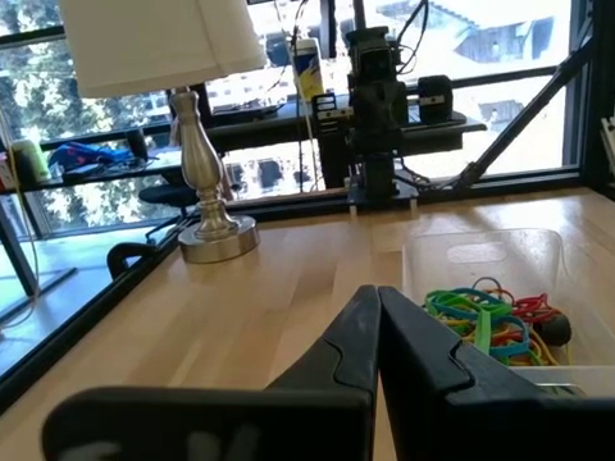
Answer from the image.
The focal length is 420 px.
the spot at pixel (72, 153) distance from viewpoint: 106.2 in
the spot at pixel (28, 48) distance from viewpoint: 121.6 in
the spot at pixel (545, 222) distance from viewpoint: 22.8 in
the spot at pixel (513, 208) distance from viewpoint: 25.7 in
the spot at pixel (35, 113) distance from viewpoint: 127.5 in
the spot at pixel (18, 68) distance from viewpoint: 123.6 in
